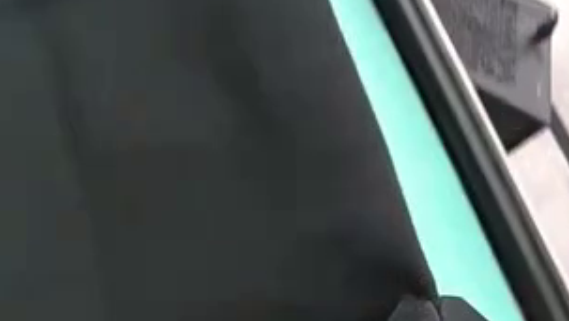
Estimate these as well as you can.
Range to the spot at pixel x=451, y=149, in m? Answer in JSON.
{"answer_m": 0.324}
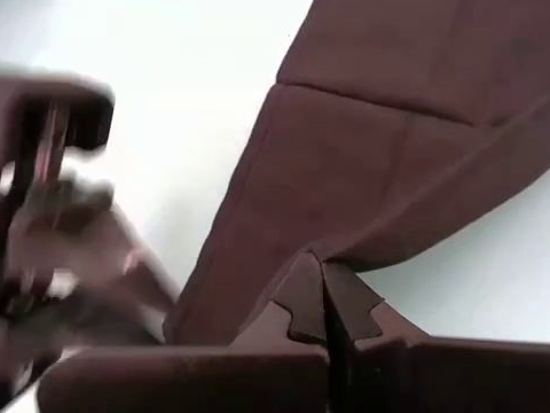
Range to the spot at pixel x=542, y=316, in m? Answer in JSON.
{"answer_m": 0.199}
